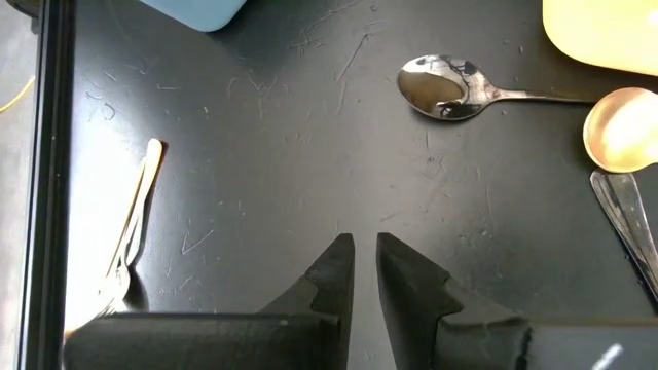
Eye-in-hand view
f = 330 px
Prompt: To get the tan wooden utensil near (x=138, y=206) out of the picture by the shortest sideways route, do I slide it left or right?
Response: left

Prompt: For a person facing the camera, which one is on their left, the tan wooden utensil near (x=138, y=206) or the silver spoon near (x=440, y=89)?
Response: the silver spoon

Prompt: With y measured downward from the top of the image, whose center has the higher y number, the tan wooden utensil near (x=138, y=206) or the silver spoon near (x=440, y=89)?
Response: the tan wooden utensil

Prompt: After a quarter turn clockwise of the image, which of the tan wooden utensil near (x=138, y=206) or the silver spoon near (x=440, y=89) lies closer to the left edge?
Response: the tan wooden utensil

Prompt: If the left half of the photo were blacked out, could you still see the silver spoon near (x=440, y=89)?
Response: yes

Prompt: A robot must reject the incorrect claim about distance to the camera. Which does it reject: the silver spoon near (x=440, y=89) is nearer or the tan wooden utensil near (x=138, y=206) is nearer?
Response: the tan wooden utensil is nearer

